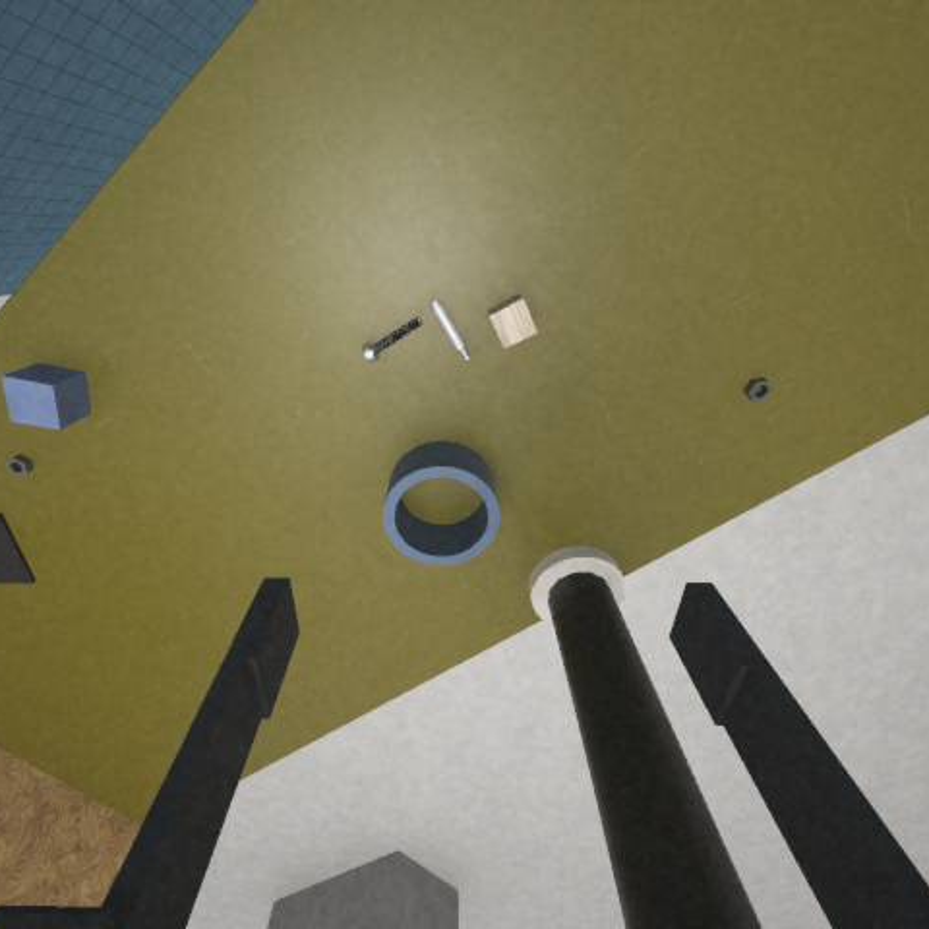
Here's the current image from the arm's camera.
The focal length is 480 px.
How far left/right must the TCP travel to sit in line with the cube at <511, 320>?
0.038 m to the right or so.

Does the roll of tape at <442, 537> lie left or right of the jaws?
Left for the roll of tape.

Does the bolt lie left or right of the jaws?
Left, as far as I can tell.

